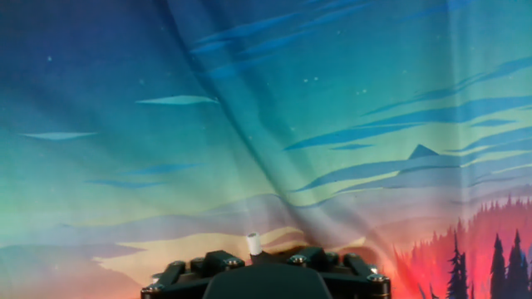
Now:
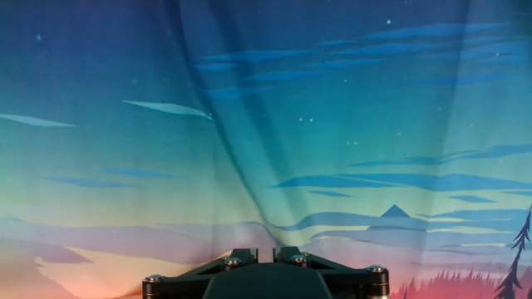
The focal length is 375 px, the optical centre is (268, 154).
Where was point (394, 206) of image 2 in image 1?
[419, 146]
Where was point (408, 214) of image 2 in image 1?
[436, 152]
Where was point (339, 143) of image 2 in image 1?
[346, 95]
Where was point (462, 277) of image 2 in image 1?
[501, 206]
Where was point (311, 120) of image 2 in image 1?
[315, 78]
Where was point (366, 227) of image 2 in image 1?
[396, 172]
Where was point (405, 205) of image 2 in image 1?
[430, 143]
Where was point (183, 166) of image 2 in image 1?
[202, 151]
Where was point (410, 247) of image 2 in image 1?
[442, 184]
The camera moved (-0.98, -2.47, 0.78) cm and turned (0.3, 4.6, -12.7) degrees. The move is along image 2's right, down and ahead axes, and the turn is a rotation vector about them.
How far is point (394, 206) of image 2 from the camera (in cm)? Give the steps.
Same point in image 1: (419, 146)
Lens distortion: small
With the camera's turn undone = (419, 146) rotated by (-0.3, -4.6, 12.7) degrees = (383, 177)
Parallax in y = 177 − 206 = -29 px
Pixels from centre = 177 − 154 = 23 px
Depth = (focal length × move down − pixels from centre × move ahead) ÷ parallax = (375 × (-2.47) − 23 × 0.78) ÷ (-29) = (-926.25 − 17.94) ÷ (-29) = -944.19 ÷ (-29) = 32.6 cm
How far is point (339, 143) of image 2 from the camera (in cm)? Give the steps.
Same point in image 1: (346, 95)
Lens distortion: small
With the camera's turn undone = (346, 95) rotated by (-0.3, -4.6, 12.7) degrees = (326, 113)
Parallax in y = 113 − 143 = -30 px
Pixels from centre = 113 − 154 = -41 px
Depth = (focal length × move down − pixels from centre × move ahead) ÷ parallax = (375 × (-2.47) − (-41) × 0.78) ÷ (-30) = (-926.25 − (-31.98)) ÷ (-30) = -894.27 ÷ (-30) = 29.8 cm
